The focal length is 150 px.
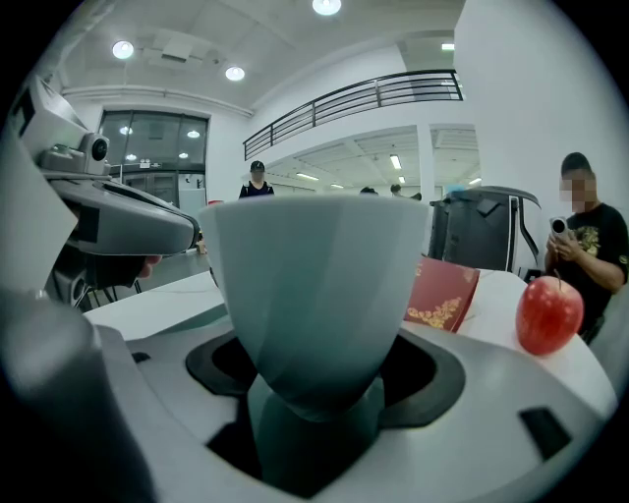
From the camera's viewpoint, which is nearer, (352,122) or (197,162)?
(352,122)

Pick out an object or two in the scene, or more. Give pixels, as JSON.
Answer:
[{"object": "cup", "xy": [314, 284]}]

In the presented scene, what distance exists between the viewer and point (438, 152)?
2.697 metres

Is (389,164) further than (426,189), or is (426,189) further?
(389,164)

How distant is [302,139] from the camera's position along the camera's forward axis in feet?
10.149

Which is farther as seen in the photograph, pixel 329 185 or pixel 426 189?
pixel 329 185

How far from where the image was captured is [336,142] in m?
2.766

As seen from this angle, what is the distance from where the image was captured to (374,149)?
10.751ft

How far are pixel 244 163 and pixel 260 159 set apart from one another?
42.92 inches

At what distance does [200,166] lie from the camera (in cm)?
395.1

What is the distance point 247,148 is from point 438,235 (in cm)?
620.9

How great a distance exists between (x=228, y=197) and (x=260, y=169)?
13.295 feet

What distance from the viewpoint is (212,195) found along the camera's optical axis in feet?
13.839

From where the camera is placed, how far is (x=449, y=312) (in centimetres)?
9.8

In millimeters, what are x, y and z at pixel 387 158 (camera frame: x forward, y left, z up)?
(3681, -1985, 2562)

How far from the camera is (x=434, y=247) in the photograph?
1544 mm

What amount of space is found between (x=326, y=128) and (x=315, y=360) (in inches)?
146.05

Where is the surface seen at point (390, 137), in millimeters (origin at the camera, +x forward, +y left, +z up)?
(2571, -1544, 2377)
